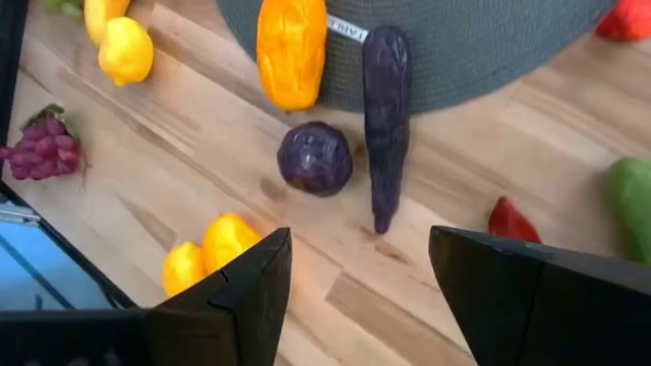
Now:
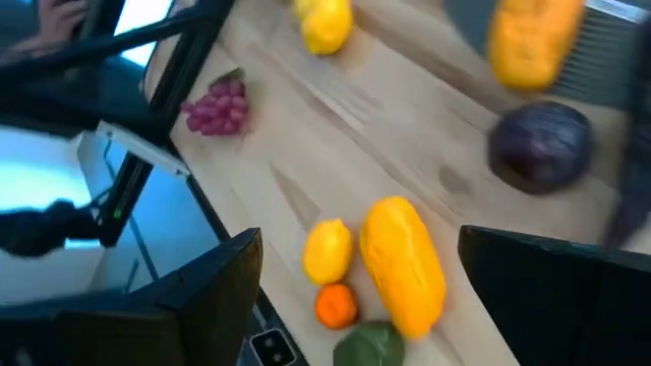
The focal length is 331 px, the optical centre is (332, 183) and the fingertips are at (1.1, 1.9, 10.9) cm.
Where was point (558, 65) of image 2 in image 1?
[315, 87]
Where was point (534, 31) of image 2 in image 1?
[285, 66]
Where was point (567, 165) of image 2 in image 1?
[329, 176]
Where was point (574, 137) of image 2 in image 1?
[329, 153]
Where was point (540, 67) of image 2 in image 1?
[298, 95]
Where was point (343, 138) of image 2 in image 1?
[177, 162]
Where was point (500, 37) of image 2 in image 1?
[264, 71]
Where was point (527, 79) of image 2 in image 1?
[293, 105]
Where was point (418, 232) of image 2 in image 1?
[248, 243]
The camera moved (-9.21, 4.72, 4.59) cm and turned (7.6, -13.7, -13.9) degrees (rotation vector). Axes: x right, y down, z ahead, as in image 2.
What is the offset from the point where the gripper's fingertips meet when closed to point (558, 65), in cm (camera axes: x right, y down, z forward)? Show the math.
In image 1: (315, 87)
Lens distortion: small
With the camera's turn undone = (315, 87) rotated by (-7.6, 13.7, 13.9) degrees = (412, 140)
Parallax in x = 412 - 558 = -146 px
Pixels from centre = 412 - 332 = 80 px
Depth = (focal length × move right - pixels from centre × move ahead) / parallax = (331 × (-9.21) - 80 × 4.59) / (-146) = (-3048.51 - 367.2) / (-146) = -3415.71 / (-146) = 23.4 cm
Right of the camera ≈ 16.2 cm
Down from the camera ≈ -8.5 cm
Offset = (right, down, depth) - fingertips = (16.2, -8.5, 23.4) - (1.1, 1.9, 10.9) = (15.1, -10.4, 12.5) cm
Between the fingers? no
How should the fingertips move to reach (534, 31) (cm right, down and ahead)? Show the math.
In image 1: (285, 66)
Lens distortion: small
With the camera's turn undone = (285, 66) rotated by (-7.6, 13.7, 13.9) degrees = (388, 115)
Parallax in x = 388 - 534 = -146 px
Pixels from centre = 388 - 332 = 56 px
Depth = (focal length × move right - pixels from centre × move ahead) / parallax = (331 × (-9.21) - 56 × 4.59) / (-146) = (-3048.51 - 257.04) / (-146) = -3305.55 / (-146) = 22.6 cm
Right of the camera ≈ 13.9 cm
Down from the camera ≈ -10.6 cm
Offset = (right, down, depth) - fingertips = (13.9, -10.6, 22.6) - (1.1, 1.9, 10.9) = (12.8, -12.5, 11.7) cm
Between the fingers? no
